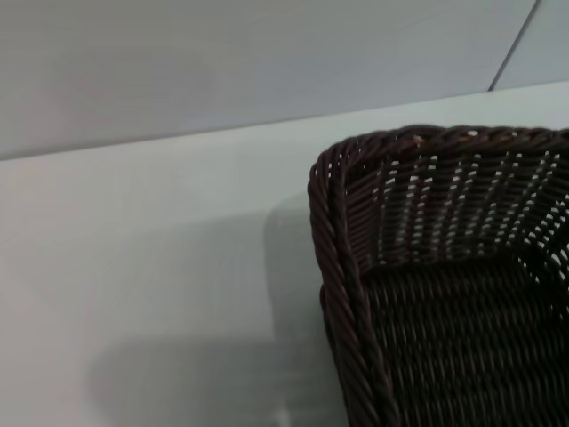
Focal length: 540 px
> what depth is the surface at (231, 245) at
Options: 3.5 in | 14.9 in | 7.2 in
14.9 in
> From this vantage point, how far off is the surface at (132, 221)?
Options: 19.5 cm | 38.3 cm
38.3 cm
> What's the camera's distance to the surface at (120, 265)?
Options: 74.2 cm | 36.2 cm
36.2 cm
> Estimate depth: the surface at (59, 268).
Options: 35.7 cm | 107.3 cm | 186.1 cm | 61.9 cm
35.7 cm
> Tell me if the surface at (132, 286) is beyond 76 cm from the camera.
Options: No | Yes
No
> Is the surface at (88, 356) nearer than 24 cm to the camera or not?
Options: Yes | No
No
